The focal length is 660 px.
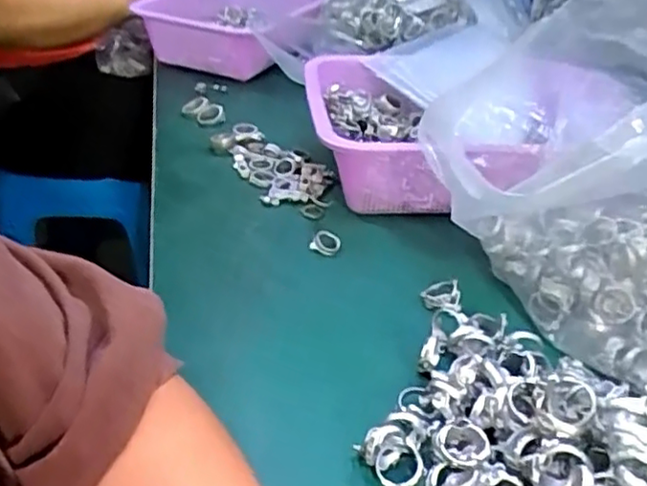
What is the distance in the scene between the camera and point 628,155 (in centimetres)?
36.5

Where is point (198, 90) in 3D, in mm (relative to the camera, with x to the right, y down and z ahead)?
(-147, -180, 782)

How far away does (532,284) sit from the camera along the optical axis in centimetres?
48.0

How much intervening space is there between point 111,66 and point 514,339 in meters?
0.82

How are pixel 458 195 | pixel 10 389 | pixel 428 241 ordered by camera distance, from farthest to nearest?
pixel 428 241 > pixel 458 195 > pixel 10 389

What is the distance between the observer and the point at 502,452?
340 mm

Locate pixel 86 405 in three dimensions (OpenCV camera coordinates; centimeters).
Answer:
(-9.4, 6.4, 26.4)

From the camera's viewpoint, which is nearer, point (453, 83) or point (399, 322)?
point (399, 322)

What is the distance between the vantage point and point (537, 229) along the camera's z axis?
49.3cm

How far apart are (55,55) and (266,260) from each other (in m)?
0.67

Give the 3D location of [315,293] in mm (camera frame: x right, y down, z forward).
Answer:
(-6, 37, 489)

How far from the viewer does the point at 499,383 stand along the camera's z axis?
1.229 feet

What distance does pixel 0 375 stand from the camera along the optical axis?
0.24m

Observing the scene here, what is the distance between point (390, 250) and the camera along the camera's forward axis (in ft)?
1.76

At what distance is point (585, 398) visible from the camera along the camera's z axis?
34.4 cm

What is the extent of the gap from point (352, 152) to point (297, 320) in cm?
14.0

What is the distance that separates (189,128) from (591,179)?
45.0 centimetres

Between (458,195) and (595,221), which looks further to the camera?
(595,221)

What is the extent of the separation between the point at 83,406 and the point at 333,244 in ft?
0.96

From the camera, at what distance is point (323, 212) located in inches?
22.41

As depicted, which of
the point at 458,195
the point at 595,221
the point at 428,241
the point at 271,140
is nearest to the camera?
the point at 458,195

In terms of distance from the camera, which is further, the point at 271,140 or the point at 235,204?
the point at 271,140

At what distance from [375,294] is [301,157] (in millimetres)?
197
